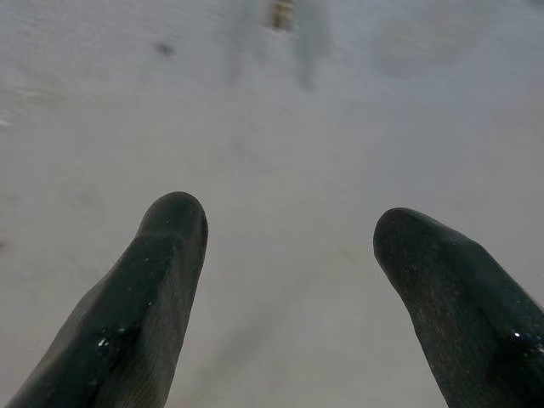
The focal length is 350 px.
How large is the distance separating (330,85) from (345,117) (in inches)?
1.06

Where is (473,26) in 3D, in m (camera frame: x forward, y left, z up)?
(0.239, -0.138, 0.123)

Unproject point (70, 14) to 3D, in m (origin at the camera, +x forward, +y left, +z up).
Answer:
(0.228, 0.135, 0.125)

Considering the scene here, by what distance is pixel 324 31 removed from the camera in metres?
0.239

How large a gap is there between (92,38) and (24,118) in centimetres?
8.3

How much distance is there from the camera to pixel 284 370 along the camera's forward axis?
36.9 cm

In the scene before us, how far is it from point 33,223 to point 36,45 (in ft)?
0.475

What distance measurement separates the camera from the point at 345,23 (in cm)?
23.8

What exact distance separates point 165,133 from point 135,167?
38 mm

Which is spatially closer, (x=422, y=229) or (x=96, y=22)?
(x=422, y=229)

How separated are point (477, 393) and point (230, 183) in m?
0.238

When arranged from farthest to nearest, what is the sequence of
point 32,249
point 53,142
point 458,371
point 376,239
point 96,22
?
point 32,249, point 53,142, point 96,22, point 376,239, point 458,371

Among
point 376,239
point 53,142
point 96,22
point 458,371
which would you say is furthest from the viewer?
point 53,142

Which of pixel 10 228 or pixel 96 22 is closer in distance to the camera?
pixel 96 22

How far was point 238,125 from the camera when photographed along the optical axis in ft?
0.865

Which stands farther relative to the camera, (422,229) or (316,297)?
(316,297)

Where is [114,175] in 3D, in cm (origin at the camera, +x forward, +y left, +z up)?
(27.8, 12.9, 2.2)

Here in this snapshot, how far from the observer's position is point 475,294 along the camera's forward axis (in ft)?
0.210

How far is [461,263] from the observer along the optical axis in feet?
0.232

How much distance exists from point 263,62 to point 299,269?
180mm

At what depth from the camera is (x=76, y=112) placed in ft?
0.839

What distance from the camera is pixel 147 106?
0.836 ft

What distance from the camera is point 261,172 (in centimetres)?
28.0
